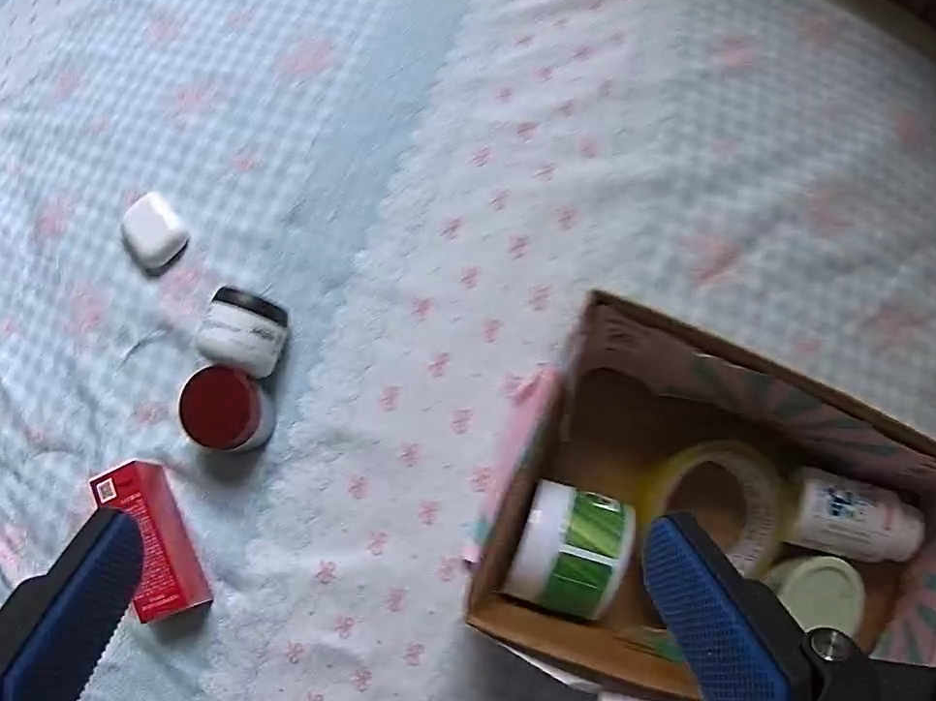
In the photo, is the tape roll at (745, 532) right or left of the jar at (244, 330)?
A) left
B) right
B
For the white bottle at (848, 518) to end up at the jar at (244, 330), does it shift right or left?
A) right
B) left
B
Would you say the jar at (244, 330) is wider than 7 centimeters?
A) Yes
B) No
B
Should the tape roll at (745, 532) go down or up in the frame in order to reach the jar at (244, 330)?
A) down
B) up
B
